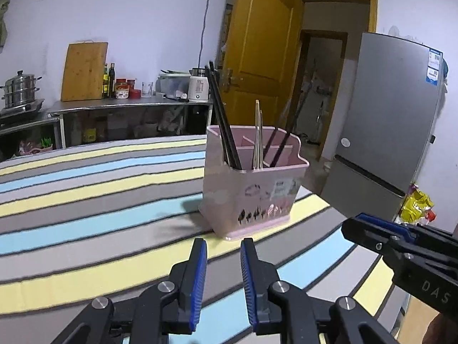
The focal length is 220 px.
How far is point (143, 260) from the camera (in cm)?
25.4
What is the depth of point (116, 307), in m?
0.067
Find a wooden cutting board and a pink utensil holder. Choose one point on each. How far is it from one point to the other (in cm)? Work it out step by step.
Wooden cutting board: pixel (82, 81), depth ~ 117.6 cm
Pink utensil holder: pixel (246, 201), depth ~ 29.8 cm
Gap in the image plane ~ 130.5 cm
Depth gap = 117.6 - 29.8 = 87.8 cm
Straight-line distance = sqrt(gap in the image plane**2 + depth gap**2) = sqrt(130.5**2 + 87.8**2) = 157.3 cm
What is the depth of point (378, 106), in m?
0.882
